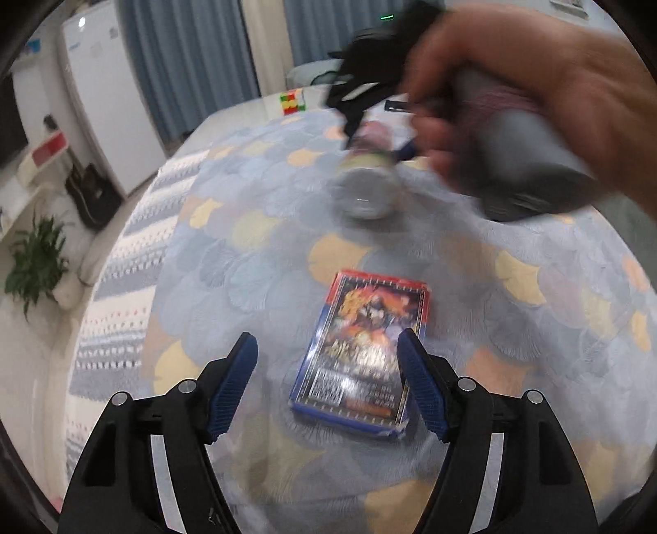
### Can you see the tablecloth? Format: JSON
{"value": true}

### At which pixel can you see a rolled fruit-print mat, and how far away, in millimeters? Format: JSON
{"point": null, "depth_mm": null}

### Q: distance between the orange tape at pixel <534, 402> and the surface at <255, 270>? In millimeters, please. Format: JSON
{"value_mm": null}

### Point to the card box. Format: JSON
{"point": [361, 349]}

